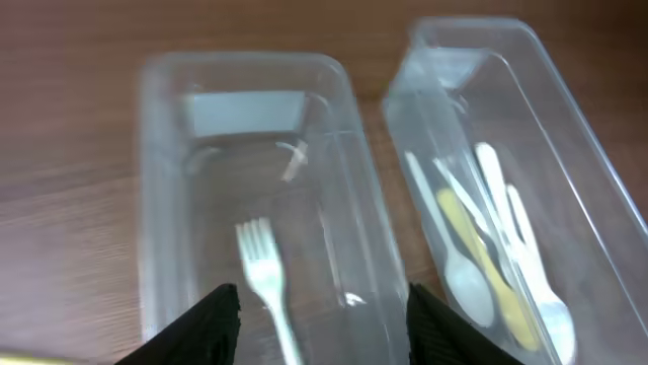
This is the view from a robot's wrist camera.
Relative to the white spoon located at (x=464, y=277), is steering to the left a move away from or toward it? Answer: away from
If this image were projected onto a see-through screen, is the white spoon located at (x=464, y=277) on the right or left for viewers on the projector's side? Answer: right
